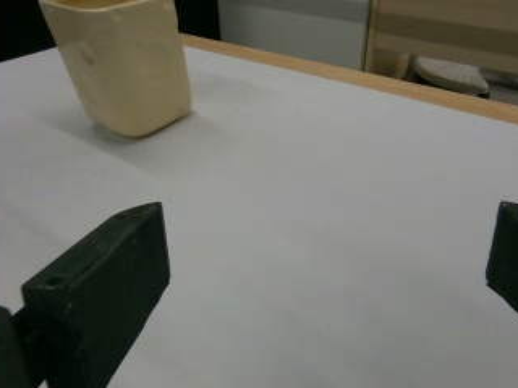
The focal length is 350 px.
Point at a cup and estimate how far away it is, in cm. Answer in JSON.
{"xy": [120, 65], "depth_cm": 27.3}
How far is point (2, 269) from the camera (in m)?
0.206
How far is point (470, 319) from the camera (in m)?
0.180
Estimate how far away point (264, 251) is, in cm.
21.6
